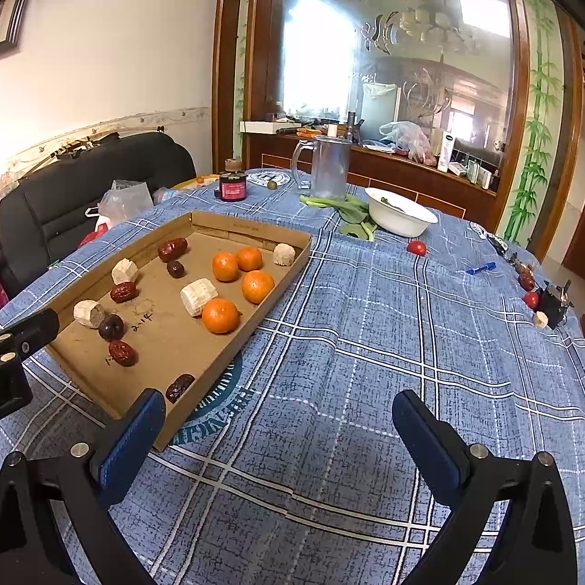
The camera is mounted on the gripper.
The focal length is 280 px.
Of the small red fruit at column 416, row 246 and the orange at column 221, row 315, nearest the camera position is the orange.
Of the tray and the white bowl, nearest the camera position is the tray.
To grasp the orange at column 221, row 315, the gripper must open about 3.4 cm.
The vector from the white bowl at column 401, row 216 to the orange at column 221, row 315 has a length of 35.6 cm.
